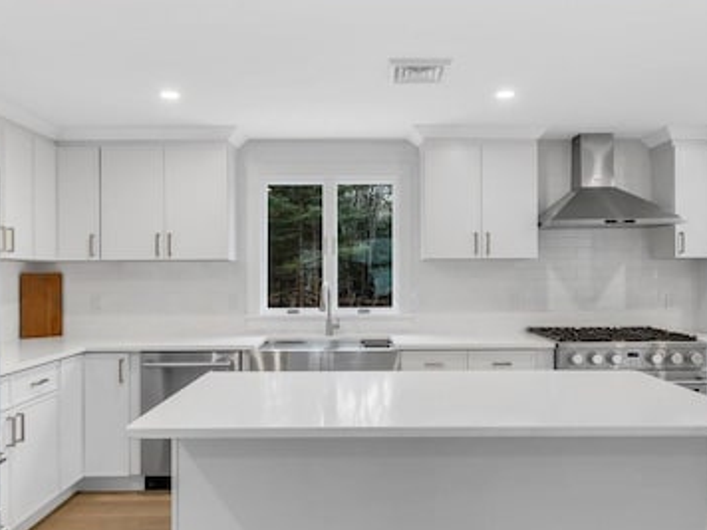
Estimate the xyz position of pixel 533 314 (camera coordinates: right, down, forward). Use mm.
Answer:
(1279, 353, 5063)

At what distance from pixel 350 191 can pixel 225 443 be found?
311 cm

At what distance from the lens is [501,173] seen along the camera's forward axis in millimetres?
4770

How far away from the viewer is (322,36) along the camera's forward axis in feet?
9.66

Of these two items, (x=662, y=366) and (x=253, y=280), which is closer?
(x=662, y=366)

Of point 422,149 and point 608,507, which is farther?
point 422,149

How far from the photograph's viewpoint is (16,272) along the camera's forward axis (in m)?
4.65

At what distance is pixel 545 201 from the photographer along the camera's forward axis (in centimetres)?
509

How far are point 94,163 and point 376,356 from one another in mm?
2253

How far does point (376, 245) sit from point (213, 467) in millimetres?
3058

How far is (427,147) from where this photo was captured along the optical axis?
4.78 m

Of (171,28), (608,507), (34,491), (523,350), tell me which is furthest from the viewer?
(523,350)

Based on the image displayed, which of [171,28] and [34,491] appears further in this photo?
[34,491]

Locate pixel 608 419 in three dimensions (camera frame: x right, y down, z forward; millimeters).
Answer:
(741, 449, 2061)

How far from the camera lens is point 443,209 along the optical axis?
4760mm

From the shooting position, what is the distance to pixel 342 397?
7.85ft

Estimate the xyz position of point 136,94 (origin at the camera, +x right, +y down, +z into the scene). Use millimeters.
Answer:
(-1168, -918, 3850)

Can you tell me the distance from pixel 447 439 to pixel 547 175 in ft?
10.5

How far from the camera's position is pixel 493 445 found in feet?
7.57

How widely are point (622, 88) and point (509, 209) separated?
1208 mm

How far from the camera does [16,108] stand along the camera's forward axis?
13.3 feet

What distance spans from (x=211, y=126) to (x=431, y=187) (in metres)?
1.49

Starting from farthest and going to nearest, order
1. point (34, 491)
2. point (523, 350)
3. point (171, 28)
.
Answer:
1. point (523, 350)
2. point (34, 491)
3. point (171, 28)
